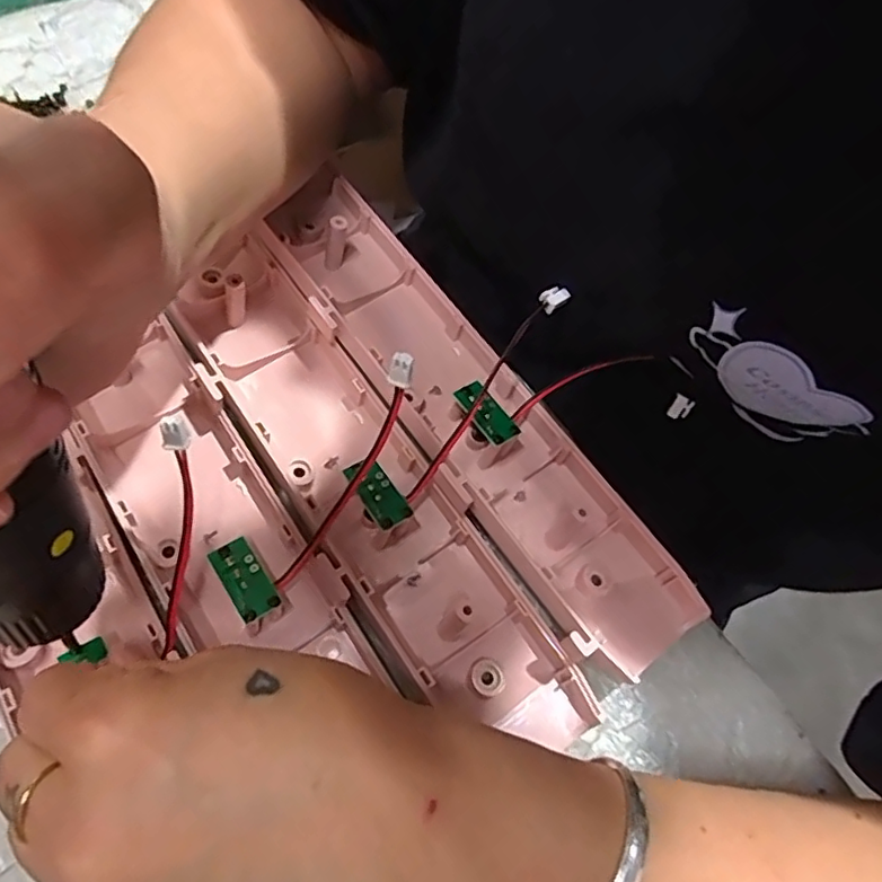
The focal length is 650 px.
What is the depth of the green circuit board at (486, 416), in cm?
26.5
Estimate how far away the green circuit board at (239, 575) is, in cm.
23.0
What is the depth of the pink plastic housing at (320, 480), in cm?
25.9
